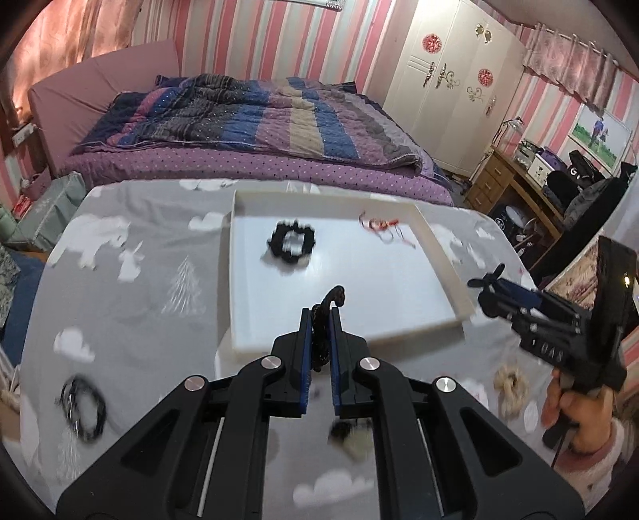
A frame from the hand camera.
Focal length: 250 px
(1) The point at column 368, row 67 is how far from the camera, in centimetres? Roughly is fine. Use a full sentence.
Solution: In this image, the depth of the point at column 368, row 67 is roughly 217 cm.
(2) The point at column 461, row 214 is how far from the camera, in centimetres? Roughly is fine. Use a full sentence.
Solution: In this image, the depth of the point at column 461, row 214 is roughly 55 cm.
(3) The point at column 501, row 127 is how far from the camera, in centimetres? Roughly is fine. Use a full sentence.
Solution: In this image, the depth of the point at column 501, row 127 is roughly 203 cm.
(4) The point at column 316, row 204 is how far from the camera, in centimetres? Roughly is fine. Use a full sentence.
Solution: In this image, the depth of the point at column 316, row 204 is roughly 39 cm.
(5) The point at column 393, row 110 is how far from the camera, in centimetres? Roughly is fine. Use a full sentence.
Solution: In this image, the depth of the point at column 393, row 110 is roughly 206 cm.
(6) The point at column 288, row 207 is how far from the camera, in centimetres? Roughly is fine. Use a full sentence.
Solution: In this image, the depth of the point at column 288, row 207 is roughly 38 cm.
